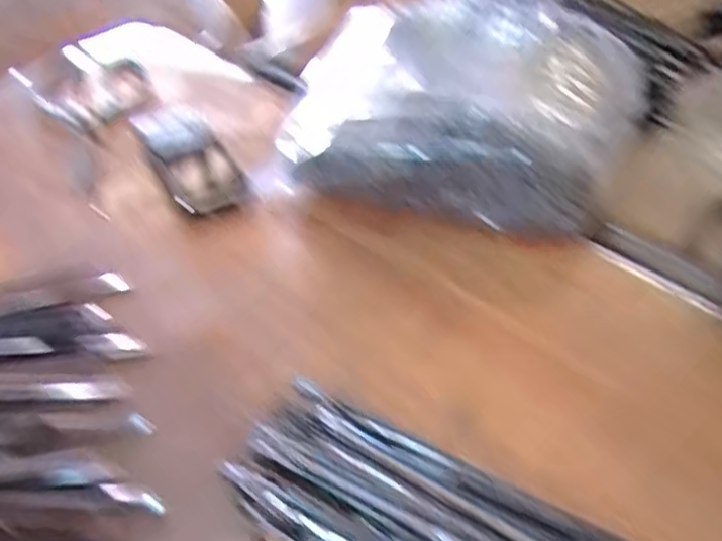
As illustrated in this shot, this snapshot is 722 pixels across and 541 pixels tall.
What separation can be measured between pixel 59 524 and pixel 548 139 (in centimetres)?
34.6

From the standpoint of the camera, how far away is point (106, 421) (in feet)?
1.18

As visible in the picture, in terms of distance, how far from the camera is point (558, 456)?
347mm

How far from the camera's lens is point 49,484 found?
324mm

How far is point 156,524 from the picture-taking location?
0.32 meters

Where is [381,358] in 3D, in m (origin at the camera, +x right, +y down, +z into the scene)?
(0.011, 0.049, 0.389)

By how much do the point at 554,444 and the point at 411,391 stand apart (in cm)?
7.7

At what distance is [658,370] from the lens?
387 mm

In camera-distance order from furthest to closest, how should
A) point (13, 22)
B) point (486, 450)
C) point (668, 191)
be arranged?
1. point (13, 22)
2. point (668, 191)
3. point (486, 450)

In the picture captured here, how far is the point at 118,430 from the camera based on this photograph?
350 millimetres

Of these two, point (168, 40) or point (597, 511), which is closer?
point (597, 511)

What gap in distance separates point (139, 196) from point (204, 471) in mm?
278

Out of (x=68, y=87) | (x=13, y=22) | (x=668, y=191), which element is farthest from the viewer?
(x=13, y=22)

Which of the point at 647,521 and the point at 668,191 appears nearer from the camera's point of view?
the point at 647,521

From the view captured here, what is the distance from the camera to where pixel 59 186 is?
0.49 meters

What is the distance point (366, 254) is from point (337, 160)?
6.6cm

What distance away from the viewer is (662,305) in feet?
1.38

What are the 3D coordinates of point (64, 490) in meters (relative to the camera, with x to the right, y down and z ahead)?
(-0.143, 0.106, 0.323)

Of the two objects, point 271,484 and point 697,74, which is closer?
point 271,484

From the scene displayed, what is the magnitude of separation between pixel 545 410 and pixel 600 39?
12.06 inches

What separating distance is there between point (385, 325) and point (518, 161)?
13.3 centimetres

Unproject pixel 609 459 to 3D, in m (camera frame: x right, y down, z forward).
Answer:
(0.122, 0.093, 0.348)

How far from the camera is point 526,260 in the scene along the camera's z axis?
1.486 feet
